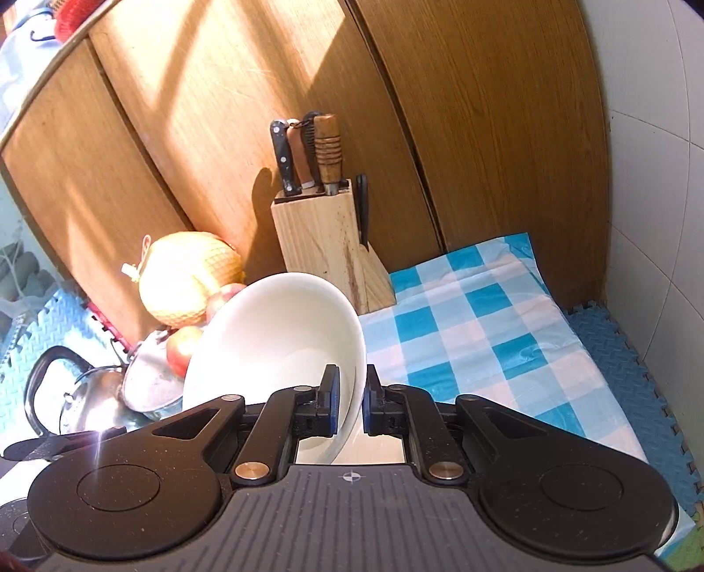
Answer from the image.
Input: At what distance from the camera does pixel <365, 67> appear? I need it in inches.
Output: approximately 14.6in
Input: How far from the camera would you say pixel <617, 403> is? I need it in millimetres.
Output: approximately 247mm
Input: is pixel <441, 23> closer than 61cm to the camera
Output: yes
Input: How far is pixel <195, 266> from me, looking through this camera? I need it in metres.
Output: approximately 0.418m
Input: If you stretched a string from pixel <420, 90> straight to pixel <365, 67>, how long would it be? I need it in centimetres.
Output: approximately 8.2cm
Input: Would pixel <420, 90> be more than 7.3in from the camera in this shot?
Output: yes
